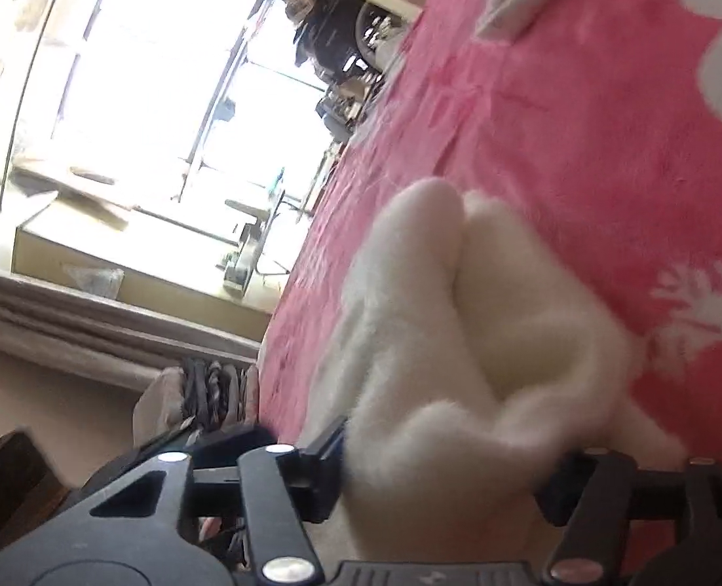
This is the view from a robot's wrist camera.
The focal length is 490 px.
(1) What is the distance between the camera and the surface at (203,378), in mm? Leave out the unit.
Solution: 927
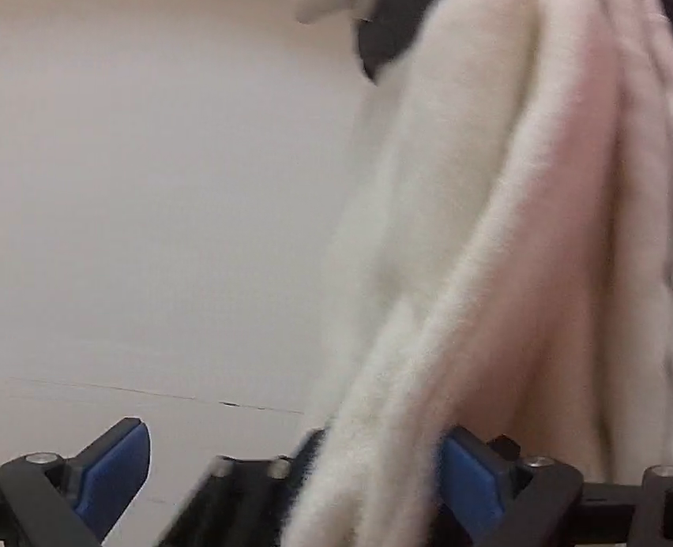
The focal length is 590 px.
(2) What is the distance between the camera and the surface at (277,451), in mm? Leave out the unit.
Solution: 1066
